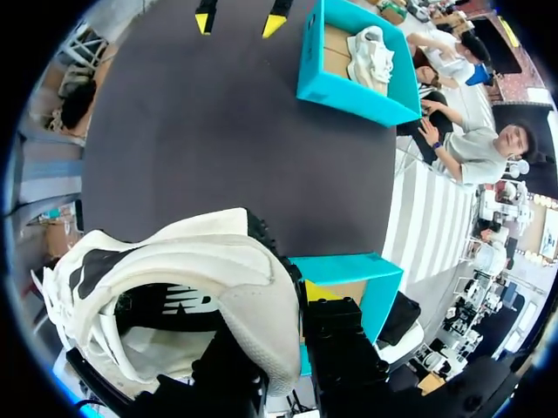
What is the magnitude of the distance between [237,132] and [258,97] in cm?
10.2

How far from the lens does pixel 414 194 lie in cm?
156.0

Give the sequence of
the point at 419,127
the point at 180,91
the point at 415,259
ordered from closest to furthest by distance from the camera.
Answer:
the point at 180,91 → the point at 419,127 → the point at 415,259

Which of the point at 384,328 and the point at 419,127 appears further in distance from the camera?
the point at 384,328

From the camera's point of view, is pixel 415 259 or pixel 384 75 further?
pixel 415 259

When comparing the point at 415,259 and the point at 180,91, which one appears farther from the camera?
the point at 415,259

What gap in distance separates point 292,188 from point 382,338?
1194 millimetres

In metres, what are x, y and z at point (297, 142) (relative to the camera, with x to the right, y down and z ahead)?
(0.015, -0.172, 0.414)

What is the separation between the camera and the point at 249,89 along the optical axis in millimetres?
359

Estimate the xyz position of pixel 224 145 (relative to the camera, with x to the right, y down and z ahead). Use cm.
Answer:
(-15.0, -15.4, 37.4)

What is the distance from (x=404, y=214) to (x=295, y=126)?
1616 mm

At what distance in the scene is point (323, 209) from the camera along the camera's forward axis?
46.2 cm

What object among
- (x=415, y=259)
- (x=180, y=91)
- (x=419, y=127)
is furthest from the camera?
(x=415, y=259)

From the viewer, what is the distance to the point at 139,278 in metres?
0.06

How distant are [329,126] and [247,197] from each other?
27.1 cm

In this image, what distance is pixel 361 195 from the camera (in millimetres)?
484

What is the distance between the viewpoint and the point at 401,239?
1605mm

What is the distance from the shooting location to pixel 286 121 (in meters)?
0.40

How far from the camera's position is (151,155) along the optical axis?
0.33 m

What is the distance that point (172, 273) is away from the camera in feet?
0.22

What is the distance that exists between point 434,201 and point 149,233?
8.034 ft

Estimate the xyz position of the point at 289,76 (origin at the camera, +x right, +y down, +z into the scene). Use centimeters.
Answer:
(-0.6, -35.5, 37.4)

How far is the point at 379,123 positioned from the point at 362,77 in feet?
0.49
